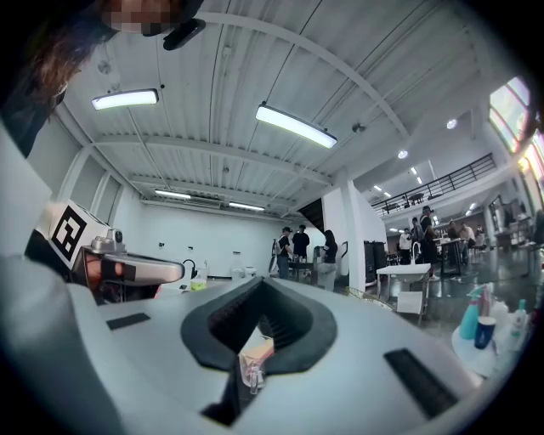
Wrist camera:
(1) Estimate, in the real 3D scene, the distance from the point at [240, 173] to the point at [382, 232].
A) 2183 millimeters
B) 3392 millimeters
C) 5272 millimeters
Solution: C
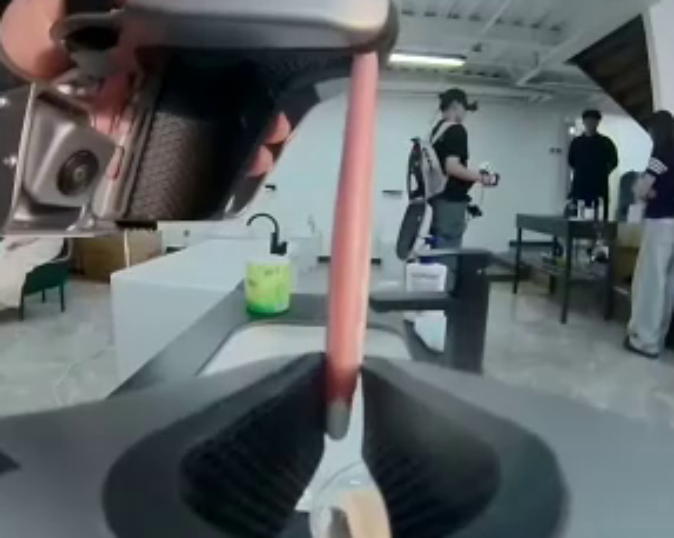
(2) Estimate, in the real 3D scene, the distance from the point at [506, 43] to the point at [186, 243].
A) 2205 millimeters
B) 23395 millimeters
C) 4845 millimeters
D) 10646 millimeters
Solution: C
